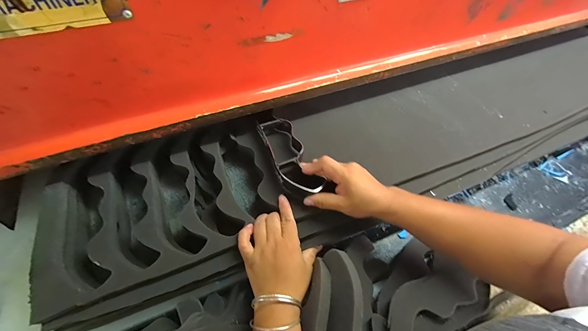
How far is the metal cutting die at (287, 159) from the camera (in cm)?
43.0
